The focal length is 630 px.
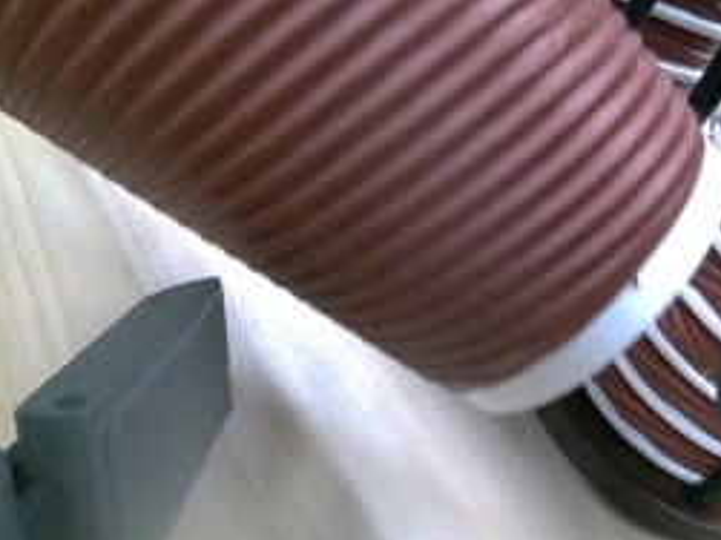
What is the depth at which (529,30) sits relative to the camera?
0.07 m

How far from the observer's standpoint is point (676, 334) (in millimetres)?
148

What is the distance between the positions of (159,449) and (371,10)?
0.06 meters

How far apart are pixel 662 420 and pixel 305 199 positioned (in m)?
0.12

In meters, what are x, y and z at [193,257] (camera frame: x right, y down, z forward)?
(-0.048, -0.004, 0.187)

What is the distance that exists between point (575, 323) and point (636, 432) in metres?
0.10

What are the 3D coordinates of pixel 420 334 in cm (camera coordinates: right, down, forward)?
(0.9, 0.9, 9.1)

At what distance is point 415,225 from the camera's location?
0.08 m

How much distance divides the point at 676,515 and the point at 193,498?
12.0cm

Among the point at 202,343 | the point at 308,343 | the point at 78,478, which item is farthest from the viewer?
the point at 308,343

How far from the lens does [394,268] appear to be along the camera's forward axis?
0.275 ft

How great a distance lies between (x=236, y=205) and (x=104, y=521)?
0.133 ft

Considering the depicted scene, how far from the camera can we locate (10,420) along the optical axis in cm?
14.1

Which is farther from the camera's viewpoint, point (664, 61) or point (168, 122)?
point (664, 61)

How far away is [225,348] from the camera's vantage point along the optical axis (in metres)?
0.10

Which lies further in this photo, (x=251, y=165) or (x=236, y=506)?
(x=236, y=506)

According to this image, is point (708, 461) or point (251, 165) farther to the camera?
point (708, 461)

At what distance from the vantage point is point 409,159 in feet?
0.25

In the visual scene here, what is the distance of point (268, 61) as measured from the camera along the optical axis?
7.4 centimetres

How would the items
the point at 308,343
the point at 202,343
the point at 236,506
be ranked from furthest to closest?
the point at 308,343
the point at 236,506
the point at 202,343

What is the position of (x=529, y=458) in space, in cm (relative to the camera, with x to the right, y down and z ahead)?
(4.8, 5.3, 17.1)

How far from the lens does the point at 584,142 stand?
7.8cm

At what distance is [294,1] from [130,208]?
138 millimetres
